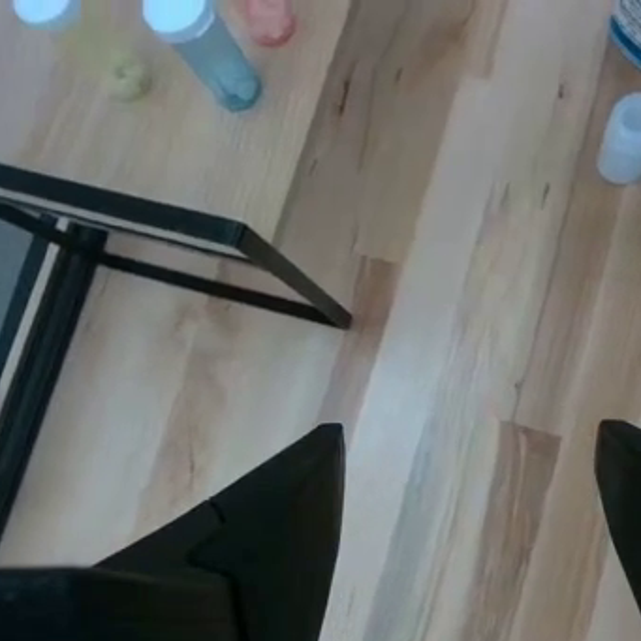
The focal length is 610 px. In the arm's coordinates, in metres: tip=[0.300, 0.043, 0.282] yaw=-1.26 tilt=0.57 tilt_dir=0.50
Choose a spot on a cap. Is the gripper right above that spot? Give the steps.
Cap: at (188, 27)
Going straight down, the gripper lands at: (488, 470)
Offset right in the image ≈ -0.110 m
Offset up in the image ≈ 0.169 m
Image right, in the arm's axes = (cos(yaw), sin(yaw)) = (cos(-1.26), sin(-1.26)) = (0.306, -0.952)
Image up, in the arm's axes = (-sin(yaw), cos(yaw)) = (0.952, 0.306)
Move = offset right * image right + offset up * image up = -0.110 * (0.306, -0.952) + 0.169 * (0.952, 0.306) = (0.127, 0.156) m
Goal = tip + move = (0.300, 0.043) + (0.127, 0.156) = (0.427, 0.199) m
Length of the move = sqrt(0.127^2 + 0.156^2) = 0.201 m
Lined up (within 0.02 m)? 0.201 >= 0.02, so no
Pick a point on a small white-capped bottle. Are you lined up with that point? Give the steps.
Small white-capped bottle: at (636, 125)
Going straight down, the gripper lands at: (488, 470)
Offset right in the image ≈ 0.093 m
Offset up in the image ≈ 0.198 m
Image right, in the arm's axes = (cos(yaw), sin(yaw)) = (cos(-1.26), sin(-1.26)) = (0.306, -0.952)
Image up, in the arm's axes = (-sin(yaw), cos(yaw)) = (0.952, 0.306)
Move = offset right * image right + offset up * image up = 0.093 * (0.306, -0.952) + 0.198 * (0.952, 0.306) = (0.217, -0.028) m
Goal = tip + move = (0.300, 0.043) + (0.217, -0.028) = (0.517, 0.015) m
Length of the move = sqrt(0.217^2 + (-0.028)^2) = 0.219 m
Lined up (within 0.02 m)? 0.219 >= 0.02, so no
